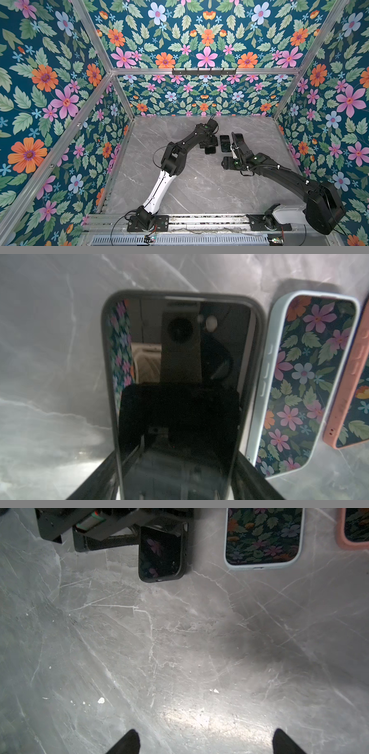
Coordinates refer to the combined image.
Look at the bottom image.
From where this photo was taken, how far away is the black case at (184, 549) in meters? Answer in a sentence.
I'd say 0.179 m.

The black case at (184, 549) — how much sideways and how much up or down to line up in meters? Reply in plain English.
0.019 m to the left and 0.097 m up in the gripper's frame.

